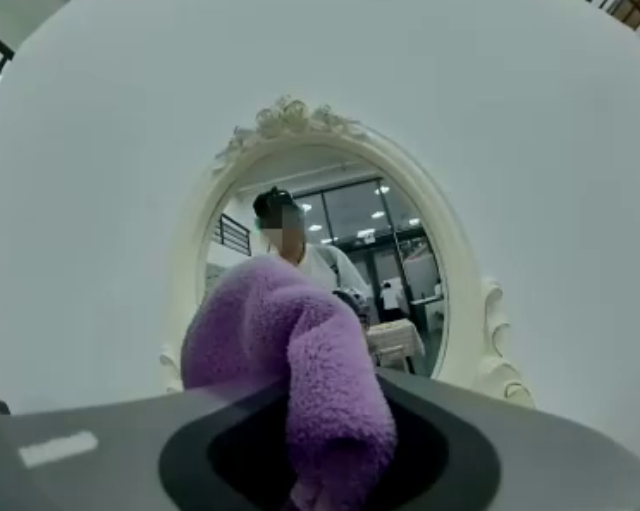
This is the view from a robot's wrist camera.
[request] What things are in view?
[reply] purple cloth, framed mirror, white wall, gripper, and a reflected person and table
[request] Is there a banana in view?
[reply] no
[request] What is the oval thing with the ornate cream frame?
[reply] a mirror
[request] nearer the camera? the point at (320, 7) or the cloth at (295, 386)
[reply] the cloth at (295, 386)
[request] Please report the distance between the lens and the point at (393, 455). [centimetres] A rough figure will do. Don't use digits.
[reply] seven centimetres
